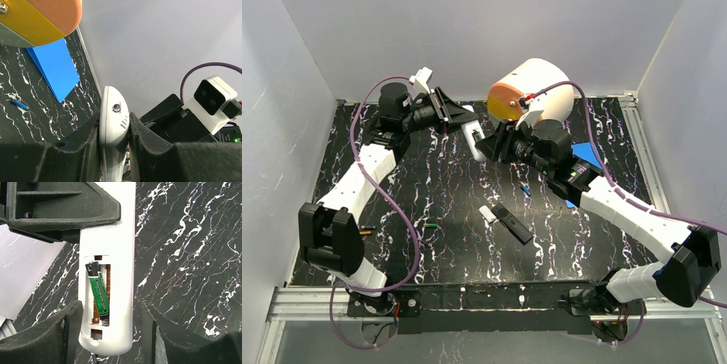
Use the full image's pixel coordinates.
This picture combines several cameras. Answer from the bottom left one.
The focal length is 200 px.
### Estimate depth: the remote @ 109,283. Round it.
~0.15 meters

### How far off is the spot at 114,352 from the remote @ 109,283? Round it.
~0.05 meters

### Do you think the spot at 72,327 or the spot at 115,320 is closer to the camera?
the spot at 72,327

### Estimate the distance from the camera to the spot at 73,196. Round it.
~0.15 meters

### If I drew a straight line from the spot at 130,268 to the spot at 70,249, how long would it be? Round it.
~0.60 meters

### How far is the spot at 73,196 away from the spot at 115,320? Round it.
~0.10 meters

